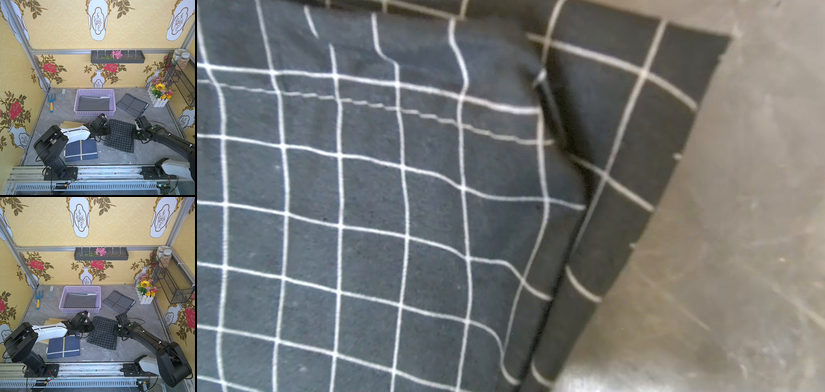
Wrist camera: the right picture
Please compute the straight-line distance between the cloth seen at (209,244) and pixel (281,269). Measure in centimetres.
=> 2.4 cm
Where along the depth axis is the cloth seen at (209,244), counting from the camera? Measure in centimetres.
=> 11.3 cm
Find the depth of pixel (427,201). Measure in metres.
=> 0.099 m
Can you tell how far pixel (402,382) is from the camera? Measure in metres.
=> 0.109 m
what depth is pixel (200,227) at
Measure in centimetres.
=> 11.3 cm
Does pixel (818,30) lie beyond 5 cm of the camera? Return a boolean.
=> true
